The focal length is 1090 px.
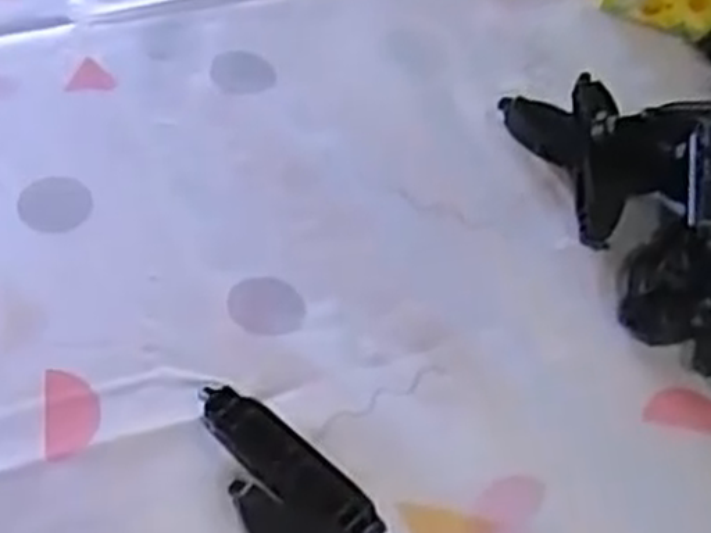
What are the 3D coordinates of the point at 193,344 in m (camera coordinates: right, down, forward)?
(-0.064, 0.031, 0.424)

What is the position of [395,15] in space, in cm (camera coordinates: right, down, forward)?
(1.9, -12.9, 55.9)

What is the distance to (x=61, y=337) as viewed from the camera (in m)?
0.42

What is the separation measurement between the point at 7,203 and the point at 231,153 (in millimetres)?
103

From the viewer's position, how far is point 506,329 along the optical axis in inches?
17.83

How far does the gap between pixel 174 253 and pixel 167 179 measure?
0.04 meters

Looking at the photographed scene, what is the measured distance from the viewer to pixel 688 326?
45.0cm

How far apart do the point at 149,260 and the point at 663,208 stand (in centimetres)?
23.7

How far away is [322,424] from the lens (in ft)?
1.35

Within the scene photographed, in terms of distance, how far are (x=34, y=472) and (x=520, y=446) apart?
0.592 ft

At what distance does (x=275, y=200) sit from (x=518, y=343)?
118 mm

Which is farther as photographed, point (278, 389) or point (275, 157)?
point (275, 157)

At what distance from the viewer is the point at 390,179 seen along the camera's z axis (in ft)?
1.60

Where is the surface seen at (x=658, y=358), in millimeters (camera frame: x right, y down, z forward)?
(120, 36, 459)

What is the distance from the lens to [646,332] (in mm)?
457

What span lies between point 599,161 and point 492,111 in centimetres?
5.7

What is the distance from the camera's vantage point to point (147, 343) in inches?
16.63

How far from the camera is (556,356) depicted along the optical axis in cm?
45.3

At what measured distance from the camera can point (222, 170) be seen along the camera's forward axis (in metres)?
0.48
